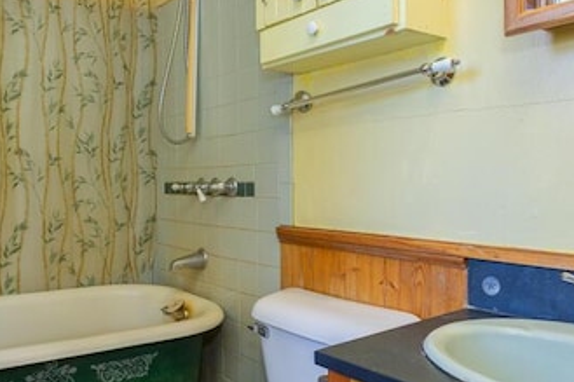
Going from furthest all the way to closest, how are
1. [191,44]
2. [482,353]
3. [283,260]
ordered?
1. [191,44]
2. [283,260]
3. [482,353]

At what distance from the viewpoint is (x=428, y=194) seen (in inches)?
54.0

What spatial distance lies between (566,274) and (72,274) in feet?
6.11

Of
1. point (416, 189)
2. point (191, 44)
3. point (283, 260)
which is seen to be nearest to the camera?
point (416, 189)

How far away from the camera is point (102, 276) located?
230cm

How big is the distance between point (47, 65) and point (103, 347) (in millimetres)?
1246

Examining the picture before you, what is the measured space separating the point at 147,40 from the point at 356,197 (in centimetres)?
141

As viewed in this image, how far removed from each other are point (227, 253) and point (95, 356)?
2.13 ft

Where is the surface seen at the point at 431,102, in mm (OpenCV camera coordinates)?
(340, -210, 1365)

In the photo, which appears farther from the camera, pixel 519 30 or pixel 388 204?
pixel 388 204

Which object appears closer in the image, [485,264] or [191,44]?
[485,264]

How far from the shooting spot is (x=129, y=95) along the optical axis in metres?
2.38

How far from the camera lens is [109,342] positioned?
158 centimetres

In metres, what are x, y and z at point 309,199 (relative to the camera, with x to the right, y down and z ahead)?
(0.06, 0.03, 1.70)

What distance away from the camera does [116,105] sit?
234cm

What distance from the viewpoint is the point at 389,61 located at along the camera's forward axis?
1445 millimetres

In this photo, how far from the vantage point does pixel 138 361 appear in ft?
5.51

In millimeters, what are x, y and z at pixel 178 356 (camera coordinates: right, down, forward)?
(-376, 574, 1783)

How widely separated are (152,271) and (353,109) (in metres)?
1.38

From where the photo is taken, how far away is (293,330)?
1349mm

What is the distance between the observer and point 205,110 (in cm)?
217

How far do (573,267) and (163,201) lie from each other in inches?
68.9

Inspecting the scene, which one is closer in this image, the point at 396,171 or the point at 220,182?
the point at 396,171
